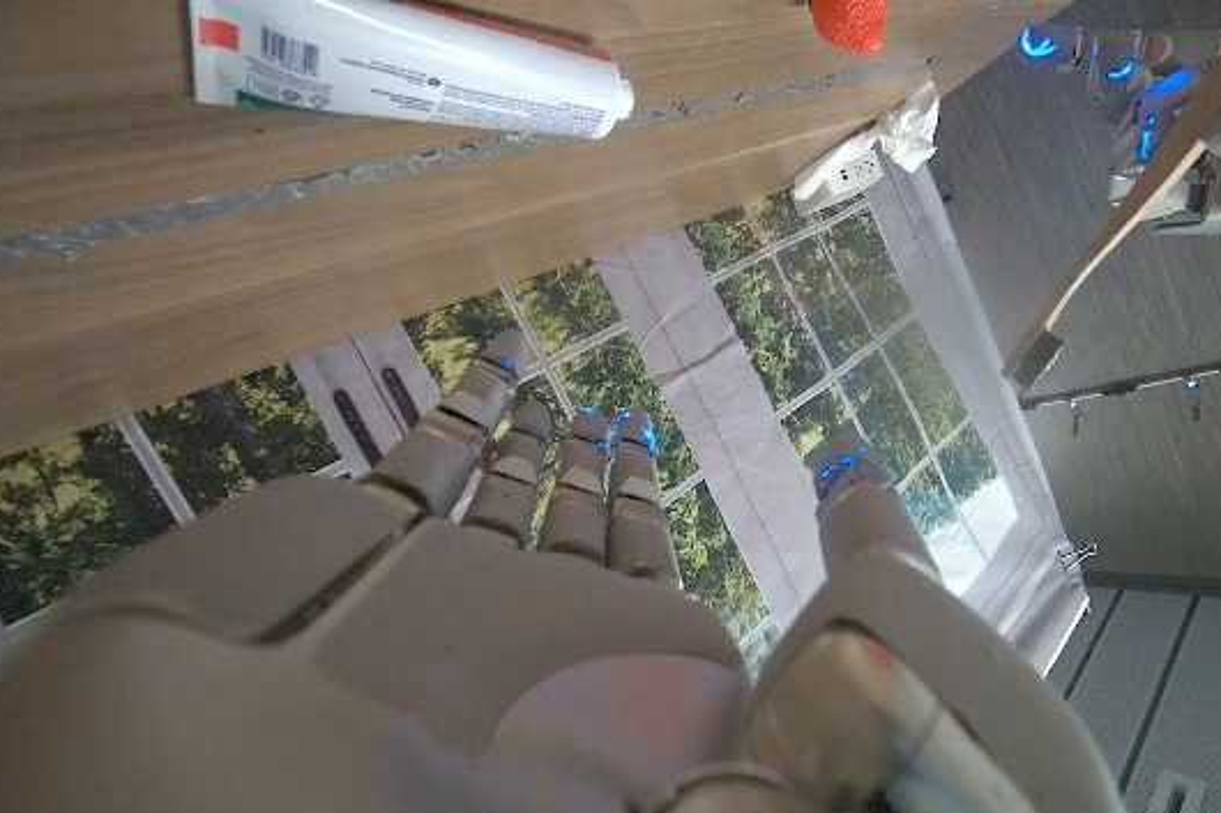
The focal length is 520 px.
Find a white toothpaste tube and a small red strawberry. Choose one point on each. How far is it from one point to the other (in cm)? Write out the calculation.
White toothpaste tube: at (383, 58), depth ≈ 18.3 cm
Small red strawberry: at (860, 31), depth ≈ 29.5 cm
Gap across the image ≈ 23.1 cm
Depth gap = 29.5 − 18.3 = 11.2 cm
Total distance = √(gap across the image² + depth gap²) = √(23.1² + 11.2²) = 25.7 cm
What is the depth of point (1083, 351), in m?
1.605
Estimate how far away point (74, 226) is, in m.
0.210
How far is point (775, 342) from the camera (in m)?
0.738
